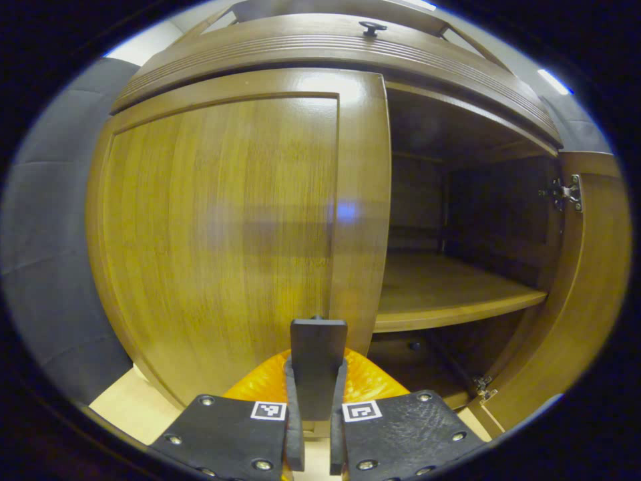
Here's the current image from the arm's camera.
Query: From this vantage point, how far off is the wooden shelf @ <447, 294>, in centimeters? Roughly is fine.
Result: about 21cm
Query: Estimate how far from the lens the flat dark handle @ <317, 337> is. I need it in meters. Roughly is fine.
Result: about 0.10m
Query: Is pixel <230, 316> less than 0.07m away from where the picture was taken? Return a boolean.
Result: false
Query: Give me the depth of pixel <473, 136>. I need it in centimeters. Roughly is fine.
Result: about 20cm
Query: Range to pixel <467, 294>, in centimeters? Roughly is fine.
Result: about 20cm
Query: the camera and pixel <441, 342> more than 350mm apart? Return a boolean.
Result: true
